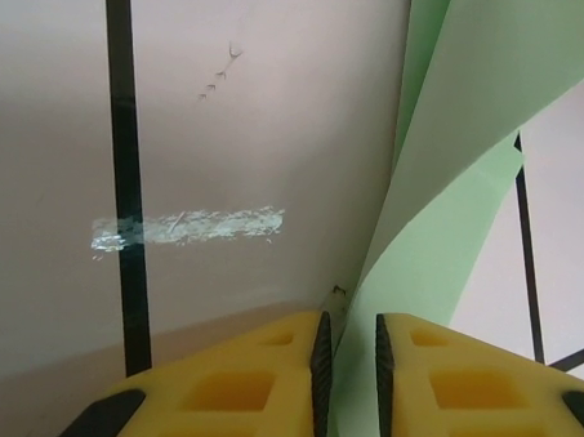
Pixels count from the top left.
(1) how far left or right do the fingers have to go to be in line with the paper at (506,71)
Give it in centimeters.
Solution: 2.8 cm right
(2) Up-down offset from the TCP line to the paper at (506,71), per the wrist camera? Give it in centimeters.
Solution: 4.3 cm up
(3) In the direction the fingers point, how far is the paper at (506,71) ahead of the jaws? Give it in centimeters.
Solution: 2.4 cm
